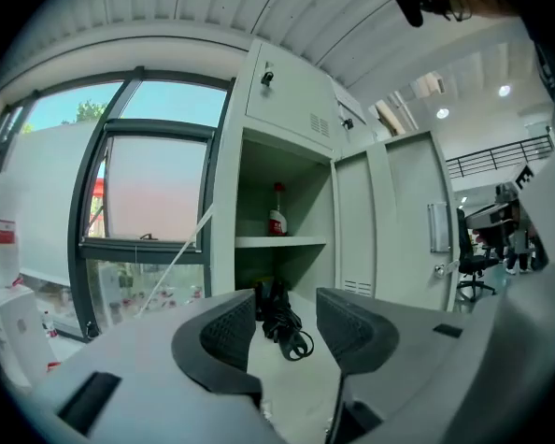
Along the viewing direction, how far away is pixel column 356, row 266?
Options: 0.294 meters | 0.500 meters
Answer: 0.294 meters
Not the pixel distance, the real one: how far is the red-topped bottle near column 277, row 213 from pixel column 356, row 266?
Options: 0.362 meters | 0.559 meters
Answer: 0.362 meters
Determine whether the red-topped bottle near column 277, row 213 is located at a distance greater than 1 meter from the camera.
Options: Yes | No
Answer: No
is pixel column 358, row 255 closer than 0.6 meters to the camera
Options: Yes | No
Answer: Yes
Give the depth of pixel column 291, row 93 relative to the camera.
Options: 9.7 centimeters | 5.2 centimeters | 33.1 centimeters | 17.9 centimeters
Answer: 33.1 centimeters
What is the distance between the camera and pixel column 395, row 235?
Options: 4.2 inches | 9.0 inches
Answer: 9.0 inches
